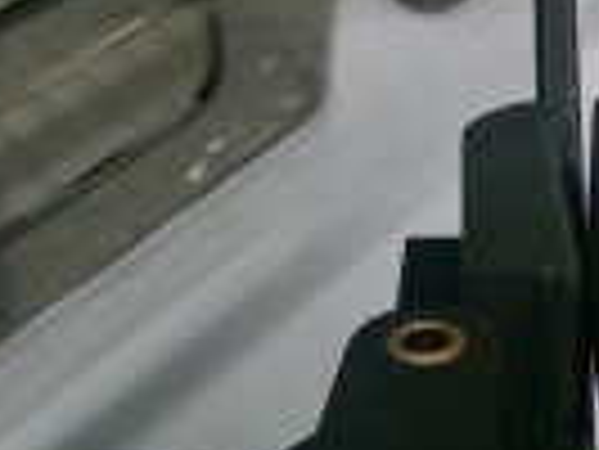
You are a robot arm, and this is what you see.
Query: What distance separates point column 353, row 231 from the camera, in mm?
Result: 208mm from the camera.
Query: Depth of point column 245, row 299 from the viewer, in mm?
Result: Its depth is about 201mm.
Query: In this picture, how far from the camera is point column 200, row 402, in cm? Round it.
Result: It's 19cm away.
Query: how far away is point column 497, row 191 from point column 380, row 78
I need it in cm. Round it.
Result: It's about 14cm.
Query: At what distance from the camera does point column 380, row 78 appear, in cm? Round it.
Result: The depth is 23cm.
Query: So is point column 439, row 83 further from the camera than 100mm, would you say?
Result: yes
